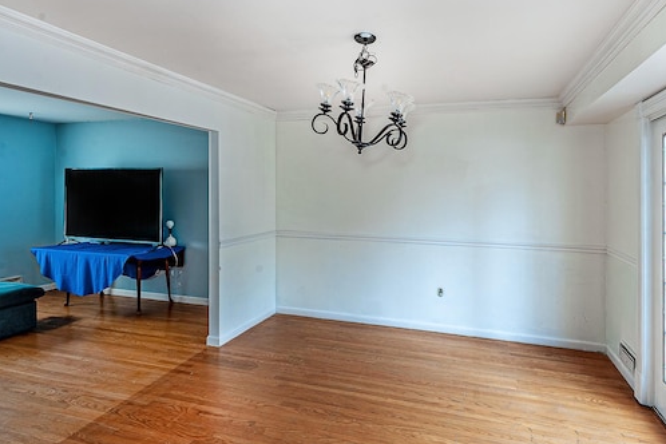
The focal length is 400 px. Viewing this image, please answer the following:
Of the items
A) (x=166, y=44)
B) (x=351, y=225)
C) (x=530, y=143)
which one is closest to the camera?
(x=166, y=44)

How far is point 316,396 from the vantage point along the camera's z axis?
9.54 ft

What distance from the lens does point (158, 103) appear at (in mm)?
3153

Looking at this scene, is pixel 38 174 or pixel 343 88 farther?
pixel 38 174

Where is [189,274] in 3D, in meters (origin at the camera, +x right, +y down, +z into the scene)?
(-1.92, 0.72, 5.51)

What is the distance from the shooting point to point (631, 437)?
7.46ft

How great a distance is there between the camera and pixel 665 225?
2.47 m

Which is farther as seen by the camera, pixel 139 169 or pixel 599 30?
pixel 139 169

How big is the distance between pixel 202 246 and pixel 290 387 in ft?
9.46

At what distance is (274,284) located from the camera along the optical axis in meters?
4.90

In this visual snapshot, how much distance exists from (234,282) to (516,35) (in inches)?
130

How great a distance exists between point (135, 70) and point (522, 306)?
12.9ft

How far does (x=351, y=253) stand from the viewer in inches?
179

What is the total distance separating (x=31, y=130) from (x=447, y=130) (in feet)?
18.6

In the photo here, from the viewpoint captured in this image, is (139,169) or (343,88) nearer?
(343,88)

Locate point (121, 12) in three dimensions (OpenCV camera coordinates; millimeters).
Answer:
(-1090, -1084, 2166)

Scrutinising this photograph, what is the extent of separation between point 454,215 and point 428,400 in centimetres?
194

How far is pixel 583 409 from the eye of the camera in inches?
103

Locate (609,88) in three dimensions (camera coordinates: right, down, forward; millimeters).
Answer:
(1727, -830, 2376)

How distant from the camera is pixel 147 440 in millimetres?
2420

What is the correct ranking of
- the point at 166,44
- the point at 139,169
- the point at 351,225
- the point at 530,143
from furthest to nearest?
the point at 139,169
the point at 351,225
the point at 530,143
the point at 166,44

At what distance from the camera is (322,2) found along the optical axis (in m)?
1.96

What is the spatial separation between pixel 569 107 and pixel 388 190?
1883 mm
